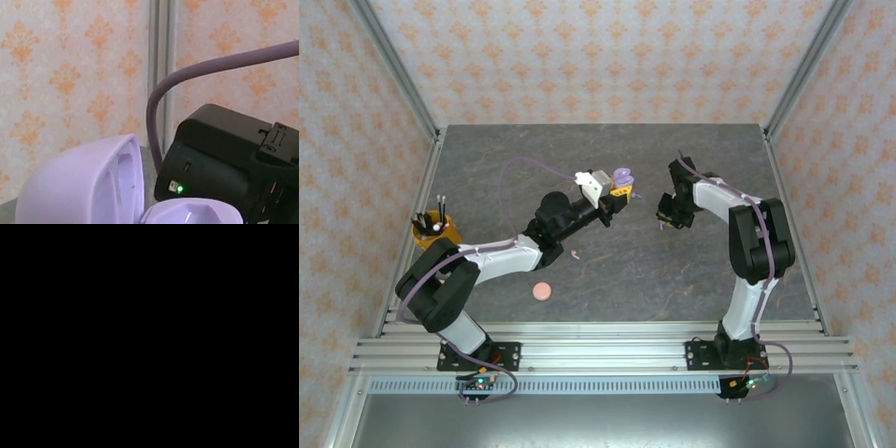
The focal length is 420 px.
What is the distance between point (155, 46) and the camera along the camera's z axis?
2.509ft

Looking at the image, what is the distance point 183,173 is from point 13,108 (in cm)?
40.8

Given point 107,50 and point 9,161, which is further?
point 107,50

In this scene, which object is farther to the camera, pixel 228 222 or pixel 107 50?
pixel 107 50

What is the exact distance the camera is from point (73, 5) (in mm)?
625

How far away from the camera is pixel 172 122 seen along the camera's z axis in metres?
0.817

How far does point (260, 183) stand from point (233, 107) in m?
0.509

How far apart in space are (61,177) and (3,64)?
533 millimetres

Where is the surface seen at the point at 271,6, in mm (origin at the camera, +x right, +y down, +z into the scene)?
(190, -164, 635)

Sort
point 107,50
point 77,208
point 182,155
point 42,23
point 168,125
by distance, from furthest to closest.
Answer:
1. point 168,125
2. point 107,50
3. point 42,23
4. point 182,155
5. point 77,208

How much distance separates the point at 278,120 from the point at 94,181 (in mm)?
650

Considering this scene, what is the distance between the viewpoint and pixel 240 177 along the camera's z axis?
0.228 metres

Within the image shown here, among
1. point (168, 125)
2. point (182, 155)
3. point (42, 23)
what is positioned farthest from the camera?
point (168, 125)

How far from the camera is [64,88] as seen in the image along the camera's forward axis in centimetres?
64.7

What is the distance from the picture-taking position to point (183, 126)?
9.40 inches

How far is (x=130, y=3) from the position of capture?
2.336ft

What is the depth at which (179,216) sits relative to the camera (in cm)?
8.2

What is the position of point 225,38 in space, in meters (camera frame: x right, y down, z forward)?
(0.130, -0.125, 0.699)

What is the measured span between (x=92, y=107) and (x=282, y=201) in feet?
1.653

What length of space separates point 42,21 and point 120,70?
180 mm

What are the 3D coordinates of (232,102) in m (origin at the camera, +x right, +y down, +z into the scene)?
(0.146, -0.016, 0.721)

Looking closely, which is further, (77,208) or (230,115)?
(230,115)

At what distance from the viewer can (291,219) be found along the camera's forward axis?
221 millimetres
